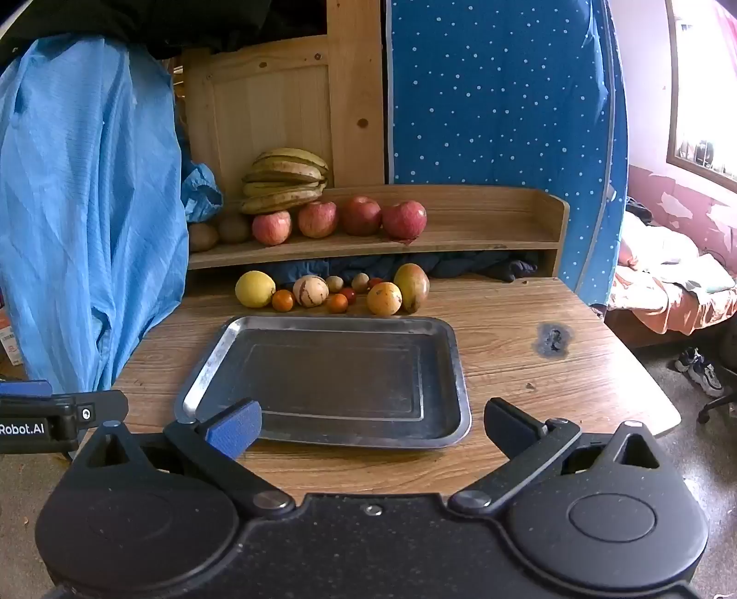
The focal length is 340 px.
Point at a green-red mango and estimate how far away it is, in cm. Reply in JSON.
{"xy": [412, 287], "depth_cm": 47.2}
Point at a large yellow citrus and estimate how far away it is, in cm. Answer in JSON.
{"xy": [254, 289], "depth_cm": 47.9}
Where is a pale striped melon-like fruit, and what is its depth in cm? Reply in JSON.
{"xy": [309, 290], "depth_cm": 48.6}
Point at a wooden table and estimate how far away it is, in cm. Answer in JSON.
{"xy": [529, 382], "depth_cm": 35.9}
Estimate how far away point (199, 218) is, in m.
0.515
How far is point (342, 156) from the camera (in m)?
0.546
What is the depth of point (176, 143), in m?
0.474
